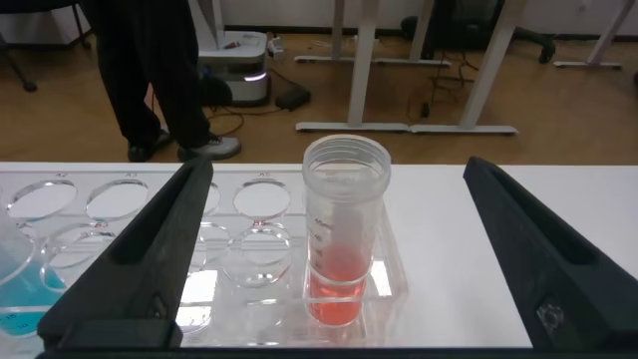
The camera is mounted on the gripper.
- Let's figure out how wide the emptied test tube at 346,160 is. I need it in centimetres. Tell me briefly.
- Roughly 2.5 cm.
